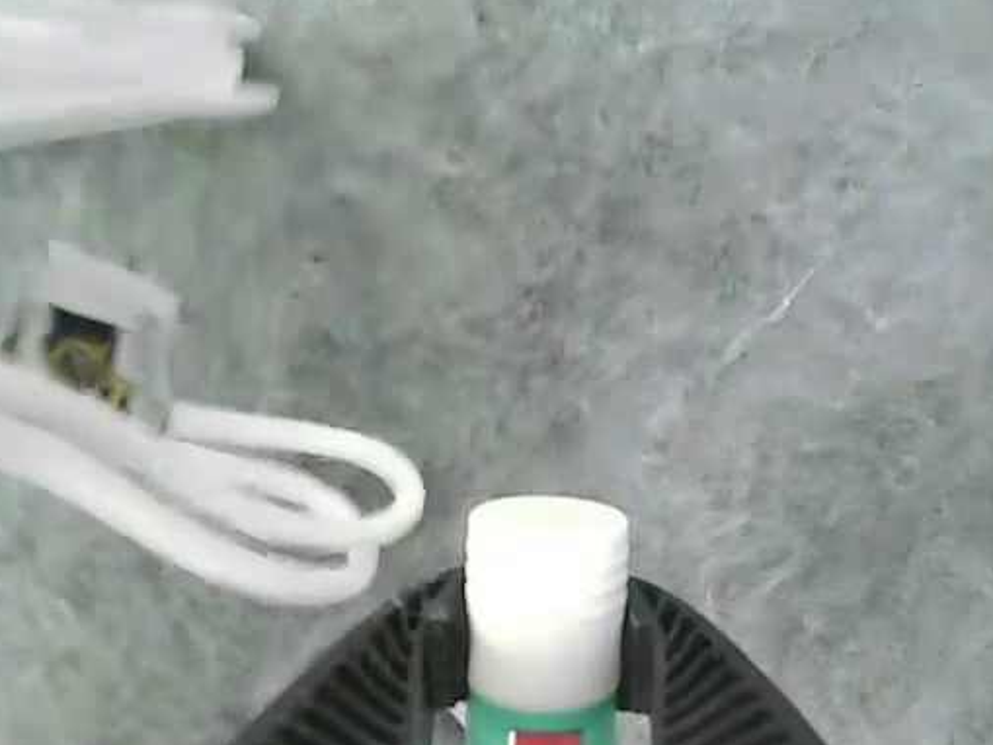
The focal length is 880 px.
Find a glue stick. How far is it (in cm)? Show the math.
Location: (545, 556)
Edges: (468, 710), (614, 711)
Apparent size = √((614 - 468)² + (711 - 710)²) = 146 px
True size ≈ 2.0 cm
Depth = focal length · true size / apparent size = 880 · 2.0 / 146 = 12.1 cm
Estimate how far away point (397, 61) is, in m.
0.241
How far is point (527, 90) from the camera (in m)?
0.240
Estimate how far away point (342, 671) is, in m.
0.104
